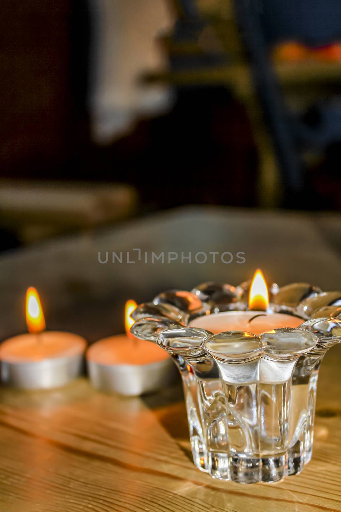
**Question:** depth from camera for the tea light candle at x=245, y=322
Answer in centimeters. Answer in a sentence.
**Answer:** Seen from the camera, the tea light candle at x=245, y=322 lies at a depth of 27.3 cm.

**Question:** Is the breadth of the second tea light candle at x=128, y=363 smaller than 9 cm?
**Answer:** Yes.

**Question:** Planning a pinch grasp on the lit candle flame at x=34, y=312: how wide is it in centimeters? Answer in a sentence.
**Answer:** To fit around the lit candle flame at x=34, y=312, the fingers should spread 0.7 cm.

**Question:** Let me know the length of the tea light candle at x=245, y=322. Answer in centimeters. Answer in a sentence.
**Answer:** Lengthwise, the tea light candle at x=245, y=322 comes in at around 3.9 cm.

